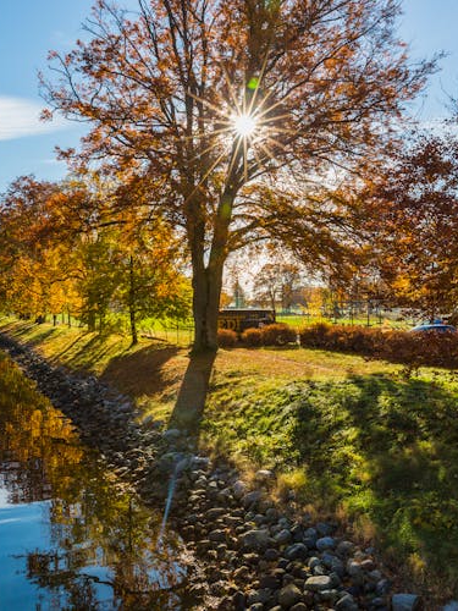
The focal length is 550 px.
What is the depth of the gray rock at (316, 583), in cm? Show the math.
Edges: (303, 584), (332, 582)
Real size ≈ 38.0 cm
Apparent size = √((332 − 303)² + (584 − 582)²) = 29 px
Distance = focal length × real size / apparent size = 550 × 38.0 / 29 = 720.7 cm
